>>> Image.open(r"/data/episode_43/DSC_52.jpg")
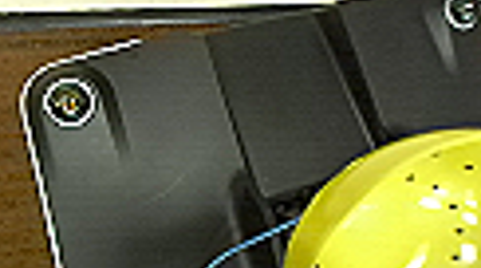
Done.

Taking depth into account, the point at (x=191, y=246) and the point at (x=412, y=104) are 13.7 inches apart.
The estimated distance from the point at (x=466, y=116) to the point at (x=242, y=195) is 13.4 inches.
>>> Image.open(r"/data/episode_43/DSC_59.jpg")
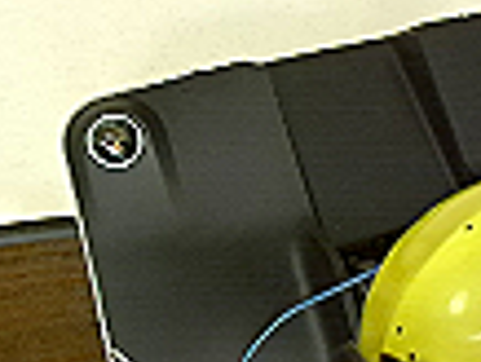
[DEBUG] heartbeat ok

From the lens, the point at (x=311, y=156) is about 18.4 inches away.
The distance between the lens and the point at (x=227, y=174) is 16.7 inches.
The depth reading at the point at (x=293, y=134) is 18.7 inches.
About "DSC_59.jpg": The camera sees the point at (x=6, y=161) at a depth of 27.1 inches.
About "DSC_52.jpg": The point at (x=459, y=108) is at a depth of 20.3 inches.
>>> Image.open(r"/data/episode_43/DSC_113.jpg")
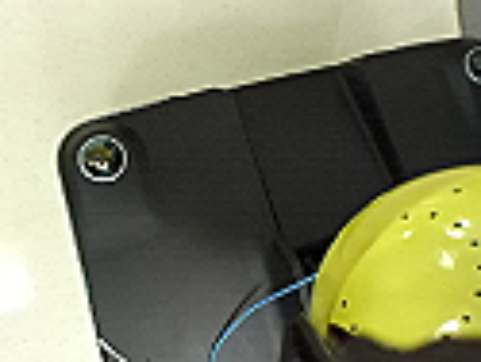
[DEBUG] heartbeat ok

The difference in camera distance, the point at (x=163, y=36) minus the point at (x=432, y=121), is 9.6 inches.
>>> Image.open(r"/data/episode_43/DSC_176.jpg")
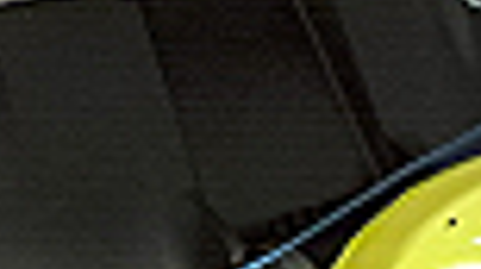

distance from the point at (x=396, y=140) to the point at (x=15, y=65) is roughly 13.6 inches
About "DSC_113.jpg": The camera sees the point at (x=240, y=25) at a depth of 30.2 inches.
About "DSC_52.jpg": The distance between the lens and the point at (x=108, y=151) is 15.8 inches.
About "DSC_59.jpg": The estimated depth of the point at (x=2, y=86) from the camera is 28.3 inches.
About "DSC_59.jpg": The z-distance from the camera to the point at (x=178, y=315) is 15.5 inches.
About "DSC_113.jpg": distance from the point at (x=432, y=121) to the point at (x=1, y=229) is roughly 29.9 inches
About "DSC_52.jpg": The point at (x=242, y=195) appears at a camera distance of 16.2 inches.
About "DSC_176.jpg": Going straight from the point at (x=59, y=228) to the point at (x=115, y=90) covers 4.6 inches.
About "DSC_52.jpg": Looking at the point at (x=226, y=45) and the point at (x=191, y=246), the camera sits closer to the point at (x=191, y=246).
